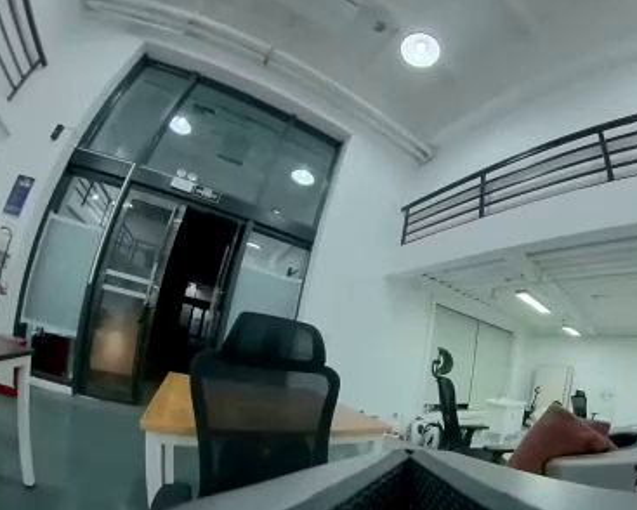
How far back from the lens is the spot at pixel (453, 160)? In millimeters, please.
Roughly 3906 mm from the viewpoint.
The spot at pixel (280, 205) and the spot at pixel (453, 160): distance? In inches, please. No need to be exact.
That's roughly 108 in.
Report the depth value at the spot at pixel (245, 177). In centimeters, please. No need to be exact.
The camera is 391 cm from the spot at pixel (245, 177).
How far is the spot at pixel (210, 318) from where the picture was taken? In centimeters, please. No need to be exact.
Estimated at 337 cm.
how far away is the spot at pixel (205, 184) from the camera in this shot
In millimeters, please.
The spot at pixel (205, 184) sits about 3624 mm away.
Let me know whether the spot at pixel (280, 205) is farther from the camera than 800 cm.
no
